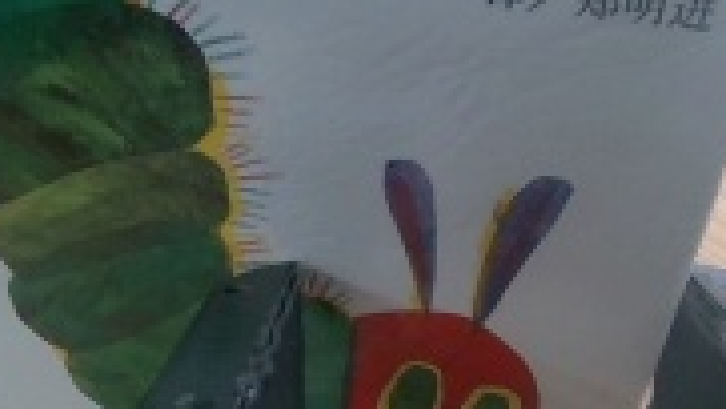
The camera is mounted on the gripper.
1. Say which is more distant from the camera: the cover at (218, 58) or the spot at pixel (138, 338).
The spot at pixel (138, 338)
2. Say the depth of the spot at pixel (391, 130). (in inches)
Approximately 3.2 inches
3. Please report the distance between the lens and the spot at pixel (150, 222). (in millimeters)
Approximately 92 millimeters
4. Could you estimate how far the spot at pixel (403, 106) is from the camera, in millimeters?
Approximately 80 millimeters
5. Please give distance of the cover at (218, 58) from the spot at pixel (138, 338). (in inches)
Approximately 1.5 inches
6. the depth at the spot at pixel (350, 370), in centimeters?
Approximately 9.7 centimeters
